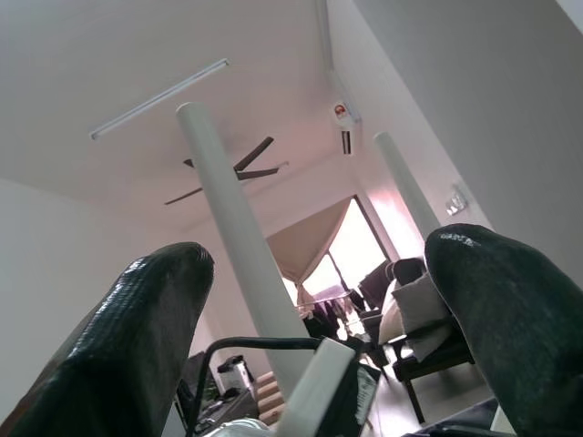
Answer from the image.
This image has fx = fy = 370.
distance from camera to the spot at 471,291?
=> 8.0 centimeters
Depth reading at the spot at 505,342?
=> 7.1 centimeters
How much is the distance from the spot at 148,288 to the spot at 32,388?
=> 2.3 centimeters
